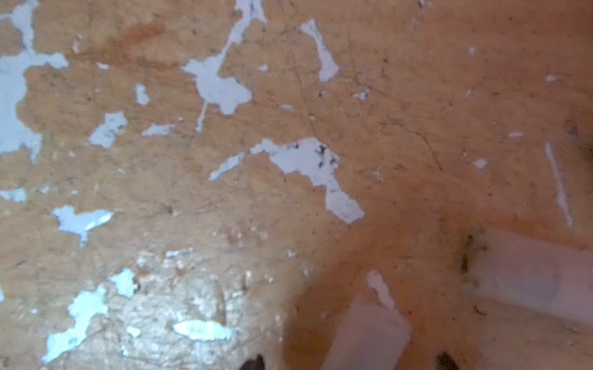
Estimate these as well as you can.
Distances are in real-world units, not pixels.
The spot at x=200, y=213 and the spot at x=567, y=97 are 3.8 inches apart.
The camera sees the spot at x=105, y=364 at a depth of 4.7 inches.
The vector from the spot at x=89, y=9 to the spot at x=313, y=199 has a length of 2.8 inches.
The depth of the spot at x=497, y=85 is 3.9 inches.
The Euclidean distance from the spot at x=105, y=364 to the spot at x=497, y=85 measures 4.7 inches.
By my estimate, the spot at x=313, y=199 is 4.3 inches from the camera.
